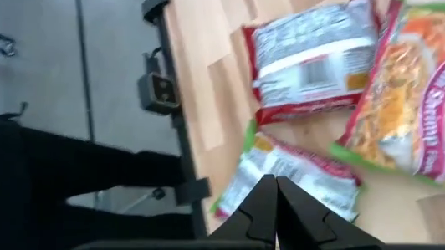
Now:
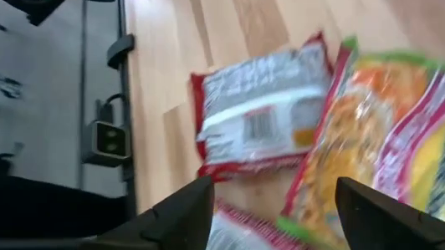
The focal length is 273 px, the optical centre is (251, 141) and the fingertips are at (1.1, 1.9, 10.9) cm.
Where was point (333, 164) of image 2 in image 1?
[385, 100]
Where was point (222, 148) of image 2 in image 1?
[279, 92]
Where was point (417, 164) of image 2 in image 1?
out of view
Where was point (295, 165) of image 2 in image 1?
[345, 105]
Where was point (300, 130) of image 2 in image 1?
[352, 75]
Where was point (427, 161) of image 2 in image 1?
out of view
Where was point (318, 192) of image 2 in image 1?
[373, 123]
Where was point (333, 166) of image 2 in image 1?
[385, 102]
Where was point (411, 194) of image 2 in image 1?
out of view
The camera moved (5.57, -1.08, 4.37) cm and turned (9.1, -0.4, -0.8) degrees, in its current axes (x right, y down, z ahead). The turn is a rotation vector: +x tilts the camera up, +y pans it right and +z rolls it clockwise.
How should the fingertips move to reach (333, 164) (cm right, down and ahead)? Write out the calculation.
Match in image 1: (385, 100)
Lens distortion: small
Without the rotation = (385, 100) rotated by (-9.1, 0.4, 0.8) degrees = (386, 145)
Disparity in x = 386 − 333 = 53 px
Pixels from centre = 386 − 251 = 135 px
Depth = (focal length × move right − pixels from centre × move ahead) ÷ disparity = (273 × 5.57 − 135 × 4.37) ÷ 53 = (1520.61 − 589.95) ÷ 53 = 930.66 ÷ 53 = 17.6 cm
Right of the camera = (x − centre x) × depth ÷ focal length = (333 − 251) × 17.6 ÷ 273 = 5.3 cm
Down from the camera = (y − centre y) × depth ÷ focal length = (164 − 141) × 17.6 ÷ 273 = 1.5 cm
From the fingertips = (right, down, depth) − fingertips = (5.3, 1.5, 17.6) − (1.1, 1.9, 10.9) = (4.2, -0.4, 6.7) cm
Is that point where the fingertips would close? no
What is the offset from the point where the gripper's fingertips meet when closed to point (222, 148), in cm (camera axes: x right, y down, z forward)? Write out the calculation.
Match in image 1: (279, 92)
Lens distortion: small
Without the rotation = (279, 92) rotated by (-9.1, 0.4, 0.8) degrees = (281, 136)
Disparity in x = 281 − 222 = 59 px
Pixels from centre = 281 − 251 = 30 px
Depth = (focal length × move right − pixels from centre × move ahead) ÷ disparity = (273 × 5.57 − 30 × 4.37) ÷ 59 = (1520.61 − 131.1) ÷ 59 = 1389.51 ÷ 59 = 23.6 cm
Right of the camera = (x − centre x) × depth ÷ focal length = (222 − 251) × 23.6 ÷ 273 = -2.5 cm
Down from the camera = (y − centre y) × depth ÷ focal length = (148 − 141) × 23.6 ÷ 273 = 0.6 cm
From the fingertips = (right, down, depth) − fingertips = (-2.5, 0.6, 23.6) − (1.1, 1.9, 10.9) = (-3.6, -1.3, 12.7) cm
Is that point where the fingertips would close? no
